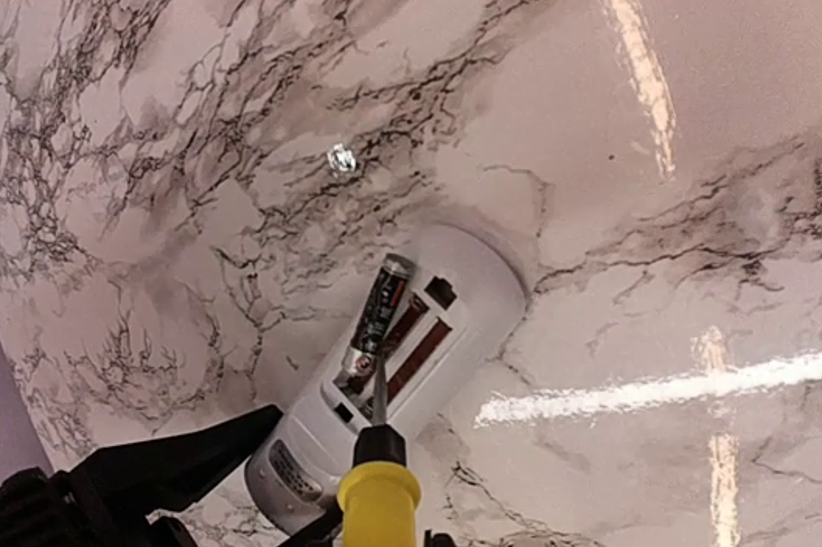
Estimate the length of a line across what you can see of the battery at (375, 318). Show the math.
Actual span ~ 4.5 cm
Opposite edges: (351, 380), (401, 256)
Span in the image = sqrt((401 - 351)**2 + (380 - 256)**2) = 134 px
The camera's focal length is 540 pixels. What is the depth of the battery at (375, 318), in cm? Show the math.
Distance = focal length * actual span / span in the image = 540 * 4.5 / 134 = 18.1 cm
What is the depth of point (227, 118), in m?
0.230
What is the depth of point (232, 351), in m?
0.276
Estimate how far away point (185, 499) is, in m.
0.218
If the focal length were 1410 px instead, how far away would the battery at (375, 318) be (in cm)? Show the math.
Distance = focal length * actual span / span in the image = 1410 * 4.5 / 134 = 47.4 cm
